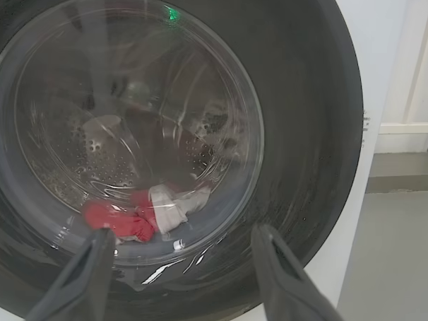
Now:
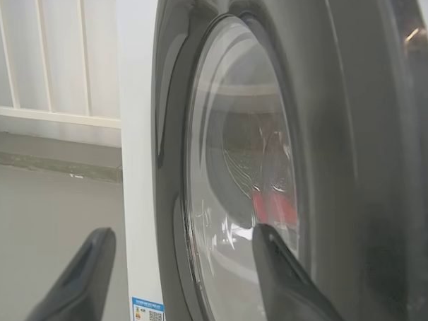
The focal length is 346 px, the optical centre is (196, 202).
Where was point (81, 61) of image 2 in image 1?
out of view
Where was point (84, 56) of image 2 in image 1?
out of view
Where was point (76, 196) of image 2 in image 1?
out of view
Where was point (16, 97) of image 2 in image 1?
out of view
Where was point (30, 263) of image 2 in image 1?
out of view
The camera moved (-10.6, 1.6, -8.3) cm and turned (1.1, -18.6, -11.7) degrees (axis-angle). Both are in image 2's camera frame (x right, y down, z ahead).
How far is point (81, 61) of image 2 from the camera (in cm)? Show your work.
Same point in image 1: out of view, so can't triangulate
Estimated depth: about 142.1 cm
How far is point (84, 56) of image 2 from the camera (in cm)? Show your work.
Same point in image 1: out of view, so can't triangulate
Estimated depth: about 139.1 cm
